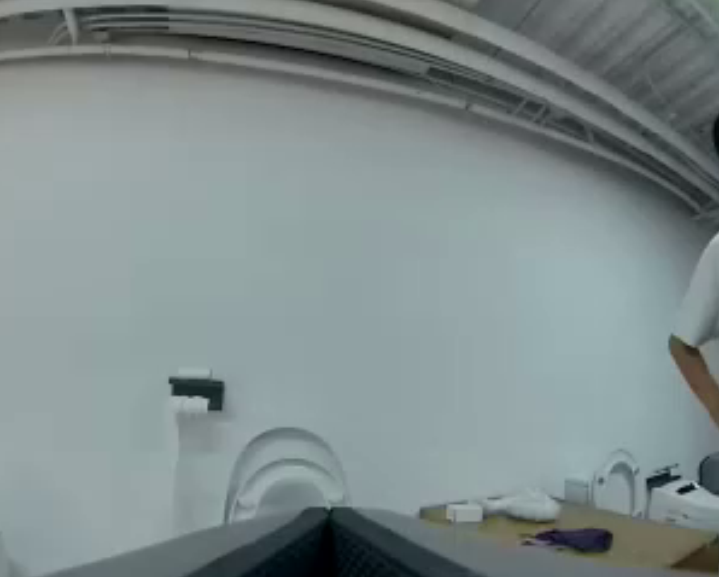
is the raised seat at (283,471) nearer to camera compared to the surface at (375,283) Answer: Yes.
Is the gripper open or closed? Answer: The gripper looks closed, with its two dark jaws meeting at the bottom of the picture.
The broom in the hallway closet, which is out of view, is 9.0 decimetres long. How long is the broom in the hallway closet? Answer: 9.0 decimetres
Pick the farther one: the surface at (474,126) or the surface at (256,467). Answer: The surface at (474,126).
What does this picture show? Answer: It shows a room with a plain pale wall, toilets with raised seats, a paper roll on a wall holder, a tan surface with a few items on it, and part of a person at the right edge.
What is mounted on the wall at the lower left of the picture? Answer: It is a dark holder with a roll of white paper hanging from it.
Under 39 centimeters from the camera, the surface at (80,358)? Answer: No.
